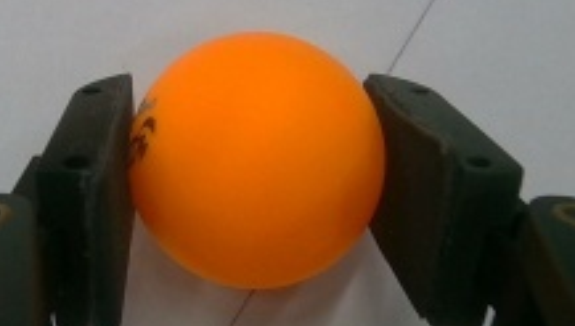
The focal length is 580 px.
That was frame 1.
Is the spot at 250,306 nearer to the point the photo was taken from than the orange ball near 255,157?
No
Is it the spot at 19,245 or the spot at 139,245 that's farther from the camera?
spot at 139,245
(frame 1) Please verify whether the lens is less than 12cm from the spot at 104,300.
Yes
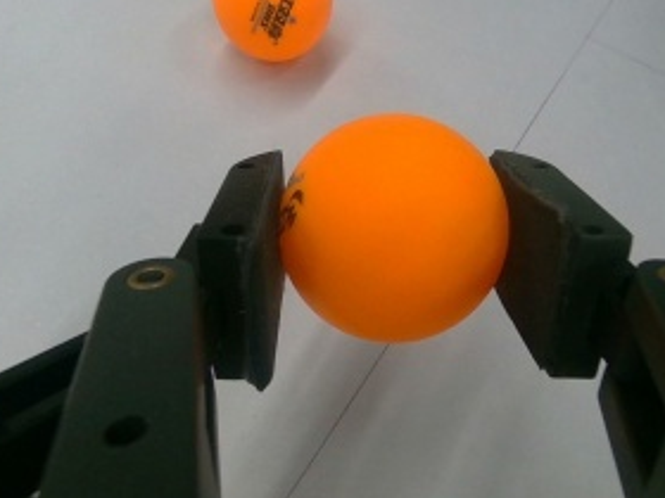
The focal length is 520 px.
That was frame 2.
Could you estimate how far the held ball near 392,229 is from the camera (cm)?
9
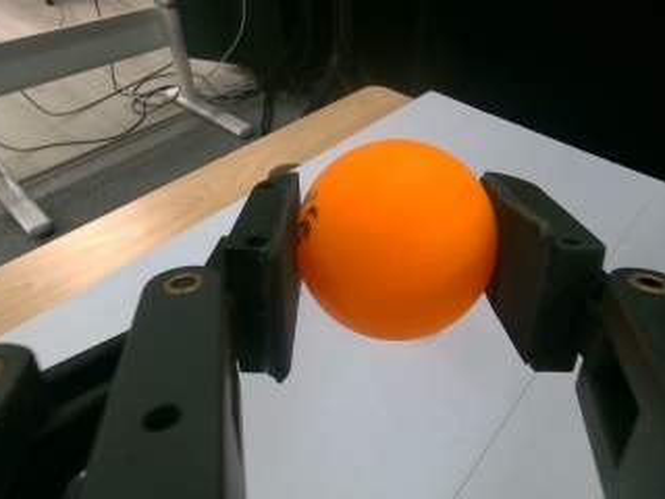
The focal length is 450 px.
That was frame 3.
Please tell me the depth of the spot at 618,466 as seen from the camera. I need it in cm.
7
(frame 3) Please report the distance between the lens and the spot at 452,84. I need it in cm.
144
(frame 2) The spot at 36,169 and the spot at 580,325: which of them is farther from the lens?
spot at 36,169
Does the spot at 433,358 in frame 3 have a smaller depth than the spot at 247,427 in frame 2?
No
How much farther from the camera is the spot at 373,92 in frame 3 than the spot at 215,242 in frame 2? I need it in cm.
59
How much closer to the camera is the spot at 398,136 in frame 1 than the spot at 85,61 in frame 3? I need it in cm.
157
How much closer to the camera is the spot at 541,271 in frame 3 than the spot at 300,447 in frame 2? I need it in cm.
5
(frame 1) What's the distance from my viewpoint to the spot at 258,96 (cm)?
7
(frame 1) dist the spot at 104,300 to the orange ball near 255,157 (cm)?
3
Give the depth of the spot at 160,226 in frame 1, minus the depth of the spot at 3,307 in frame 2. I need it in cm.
-7
